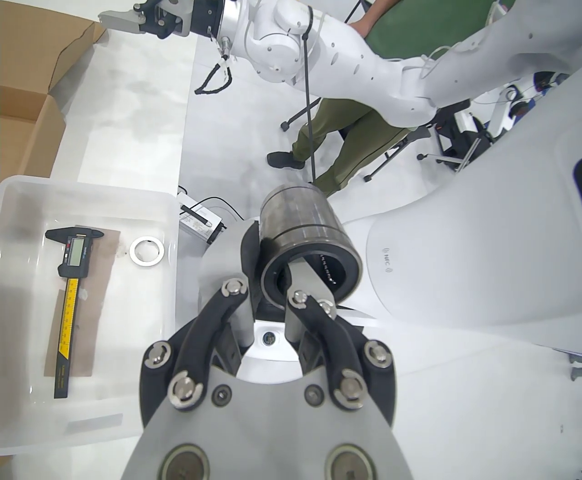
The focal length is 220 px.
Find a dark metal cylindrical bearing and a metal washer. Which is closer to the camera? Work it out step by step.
Dark metal cylindrical bearing: pixel (304, 227), depth ≈ 11.5 cm
Metal washer: pixel (133, 251), depth ≈ 33.6 cm
Comparison: 11.5 < 33.6
Closer: dark metal cylindrical bearing
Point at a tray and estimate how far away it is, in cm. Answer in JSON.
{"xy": [92, 192], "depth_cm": 27.2}
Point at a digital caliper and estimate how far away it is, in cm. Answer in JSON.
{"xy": [69, 292], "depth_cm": 29.1}
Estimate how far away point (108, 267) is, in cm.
32.7
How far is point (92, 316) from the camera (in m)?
0.30
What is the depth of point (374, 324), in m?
0.43
